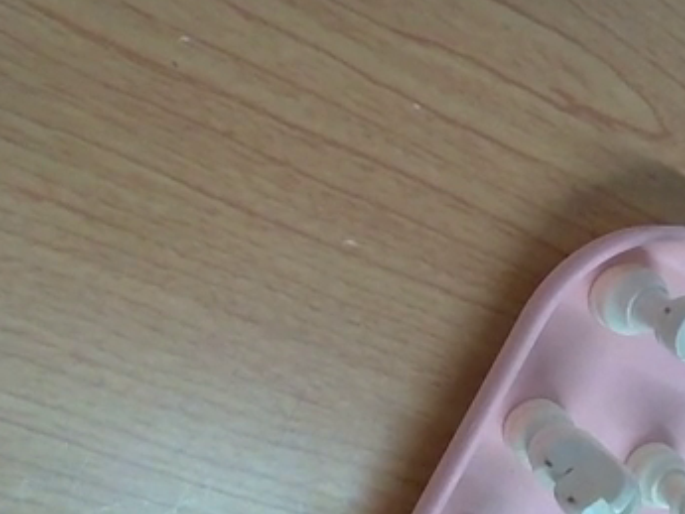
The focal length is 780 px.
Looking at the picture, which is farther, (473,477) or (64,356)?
(473,477)

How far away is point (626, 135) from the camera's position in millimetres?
175

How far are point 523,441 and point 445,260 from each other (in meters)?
0.05

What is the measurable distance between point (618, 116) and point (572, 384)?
64mm

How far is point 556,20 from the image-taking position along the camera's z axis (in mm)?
165

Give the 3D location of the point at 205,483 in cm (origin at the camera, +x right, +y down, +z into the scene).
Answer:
(-3.0, 5.0, 17.0)

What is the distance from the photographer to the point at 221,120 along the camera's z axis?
0.15m

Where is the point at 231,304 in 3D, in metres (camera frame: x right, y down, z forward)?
(-0.023, 0.010, 0.162)

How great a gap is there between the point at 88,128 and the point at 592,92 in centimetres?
10.5

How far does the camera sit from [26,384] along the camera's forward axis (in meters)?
0.16

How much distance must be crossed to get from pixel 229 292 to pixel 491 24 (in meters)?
0.08

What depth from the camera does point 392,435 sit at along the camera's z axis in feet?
0.59

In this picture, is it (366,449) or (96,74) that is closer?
(96,74)

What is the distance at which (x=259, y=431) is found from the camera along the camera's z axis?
0.17 m

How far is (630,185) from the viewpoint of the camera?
17.8cm

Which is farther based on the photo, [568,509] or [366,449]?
[366,449]

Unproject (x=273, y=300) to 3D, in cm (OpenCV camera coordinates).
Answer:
(-1.4, 0.9, 16.4)

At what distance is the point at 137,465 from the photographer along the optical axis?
0.17 meters

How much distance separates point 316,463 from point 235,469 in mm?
19

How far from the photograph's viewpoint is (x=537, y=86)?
0.549ft

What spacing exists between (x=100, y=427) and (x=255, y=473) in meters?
0.04
